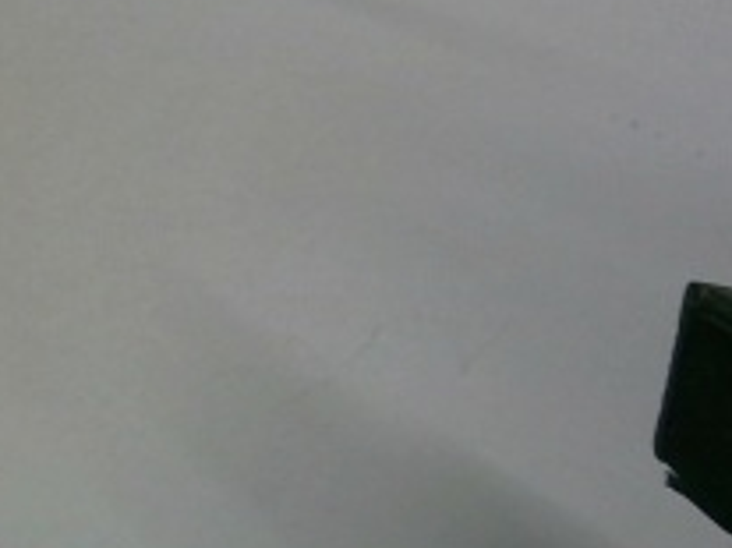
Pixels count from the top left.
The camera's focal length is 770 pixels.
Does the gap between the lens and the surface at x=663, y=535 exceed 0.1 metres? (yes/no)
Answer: yes
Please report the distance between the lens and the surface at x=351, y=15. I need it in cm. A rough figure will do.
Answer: 22 centimetres
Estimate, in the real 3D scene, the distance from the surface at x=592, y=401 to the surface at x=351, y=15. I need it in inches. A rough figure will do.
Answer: 5 inches
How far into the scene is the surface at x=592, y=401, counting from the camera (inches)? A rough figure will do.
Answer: 6 inches
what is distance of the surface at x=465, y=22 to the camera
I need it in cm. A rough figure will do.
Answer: 22 centimetres
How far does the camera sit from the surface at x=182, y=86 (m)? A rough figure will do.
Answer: 0.21 metres
